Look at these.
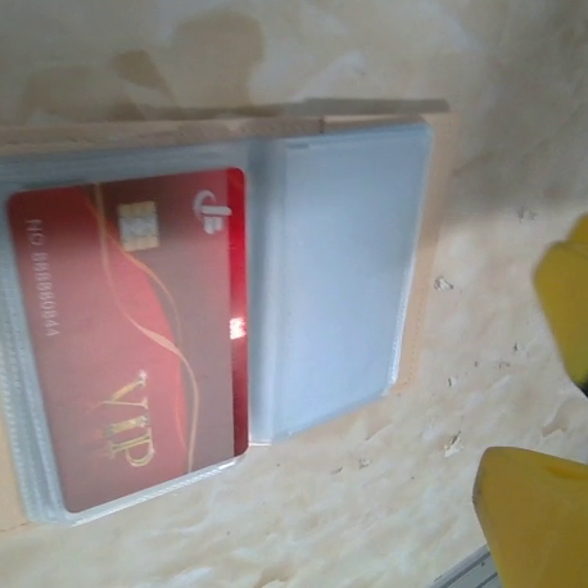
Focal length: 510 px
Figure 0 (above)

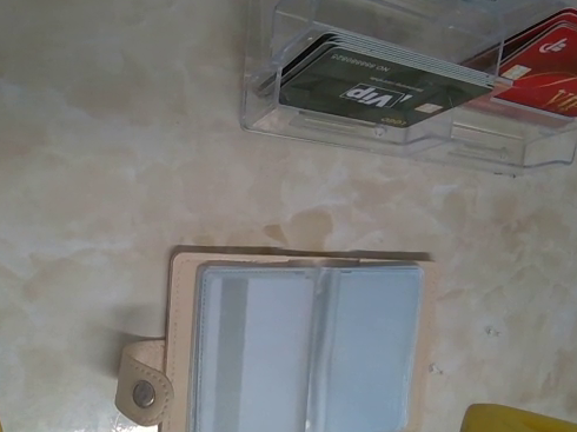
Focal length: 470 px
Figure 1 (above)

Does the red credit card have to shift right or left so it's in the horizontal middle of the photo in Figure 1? Left
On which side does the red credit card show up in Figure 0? Left
